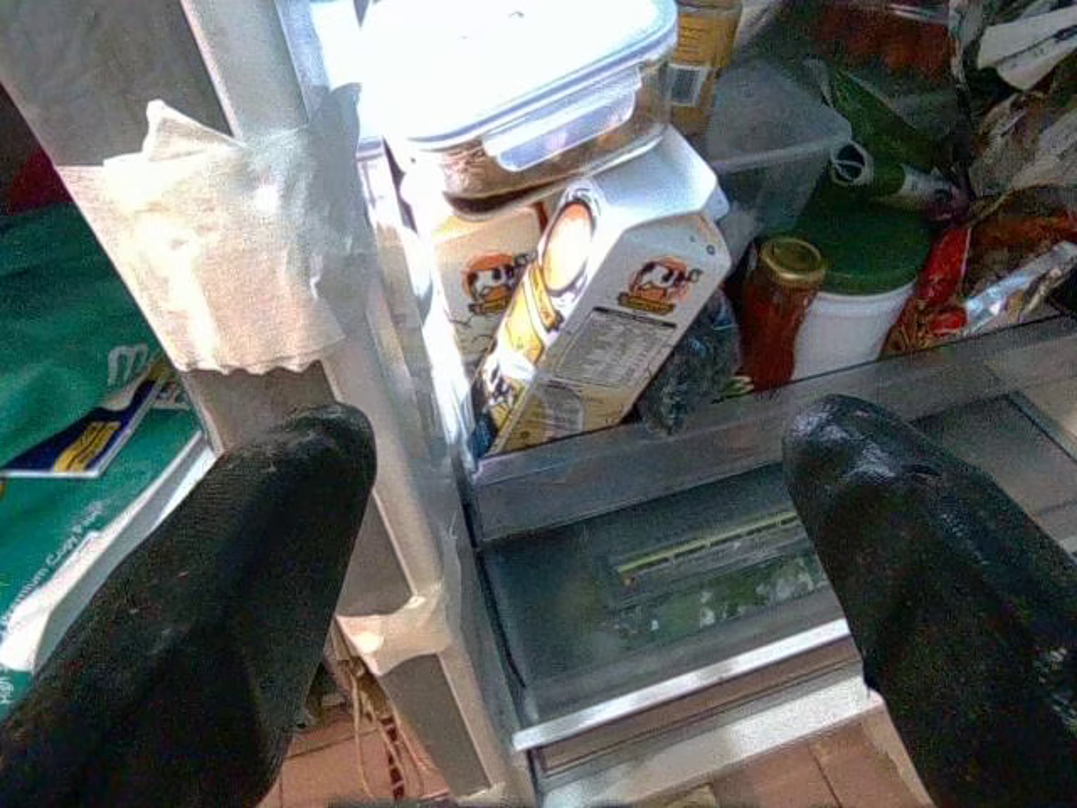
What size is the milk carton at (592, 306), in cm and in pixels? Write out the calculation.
Physical size ≈ 19.7 cm
Endpoints: (489, 450), (699, 158)
Apparent size = √((699 − 489)² + (450 − 158)²) = 360 px
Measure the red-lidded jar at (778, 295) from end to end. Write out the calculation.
Physical size ≈ 8.9 cm
Endpoints: (751, 378), (798, 239)
Apparent size = √((798 − 751)² + (378 − 239)²) = 147 px
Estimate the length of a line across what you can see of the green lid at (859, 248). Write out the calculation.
Physical size ≈ 7.7 cm
Endpoints: (796, 227), (919, 269)
Apparent size = √((919 − 796)² + (269 − 227)²) = 130 px
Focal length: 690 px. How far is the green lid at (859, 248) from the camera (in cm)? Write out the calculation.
Depth = focal length × physical size / apparent size = 690 × 7.7 / 130 = 40.9 cm
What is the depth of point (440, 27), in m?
0.261
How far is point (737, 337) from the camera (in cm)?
39.6
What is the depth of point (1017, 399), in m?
0.562
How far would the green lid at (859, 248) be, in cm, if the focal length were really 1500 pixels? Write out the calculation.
Depth = focal length × physical size / apparent size = 1500 × 7.7 / 130 = 88.8 cm
